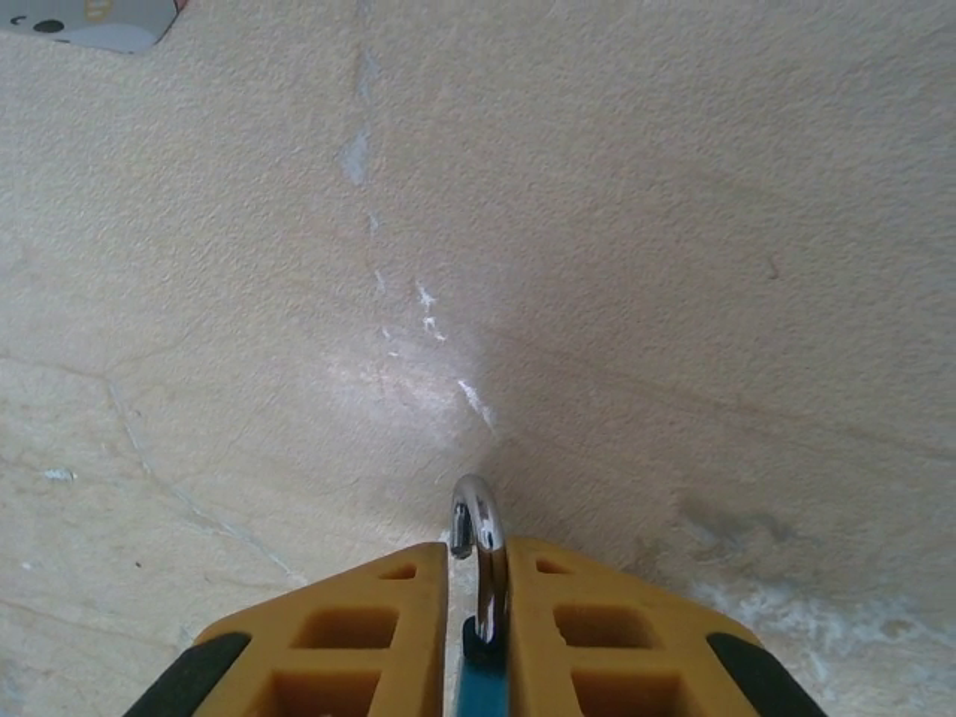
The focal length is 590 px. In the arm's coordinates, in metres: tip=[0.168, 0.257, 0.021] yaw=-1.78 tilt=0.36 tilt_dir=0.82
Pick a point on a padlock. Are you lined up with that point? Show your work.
Padlock: at (475, 523)
Where the gripper would land: (478, 567)
Offset right in the image ~ 0.000 m
Offset up in the image ~ 0.009 m
Image right, in the arm's axes = (cos(yaw), sin(yaw)) = (cos(-1.78), sin(-1.78)) = (-0.208, -0.978)
Image up, in the arm's axes = (-sin(yaw), cos(yaw)) = (0.978, -0.208)
Move = offset right * image right + offset up * image up = 0.000 * (-0.208, -0.978) + 0.009 * (0.978, -0.208) = (0.009, -0.002) m
Goal = tip + move = (0.168, 0.257) + (0.009, -0.002) = (0.177, 0.255) m
Distance to move = sqrt(0.009**2 + (-0.002)**2) = 0.009 m
Lined up (within 0.02 m)? 0.009 < 0.02, so yes
